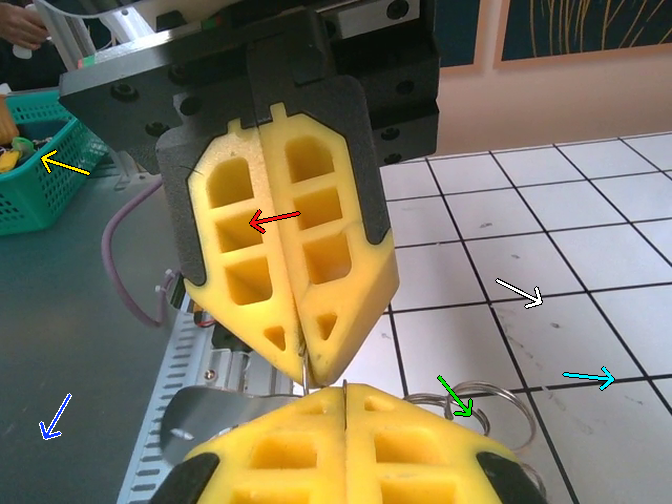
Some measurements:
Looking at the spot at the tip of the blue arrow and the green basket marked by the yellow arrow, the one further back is the green basket marked by the yellow arrow.
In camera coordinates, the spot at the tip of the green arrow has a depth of 33.4 centimeters.
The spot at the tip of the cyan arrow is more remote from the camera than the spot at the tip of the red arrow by 24.3 centimeters.
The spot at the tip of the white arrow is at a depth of 41.2 centimeters.
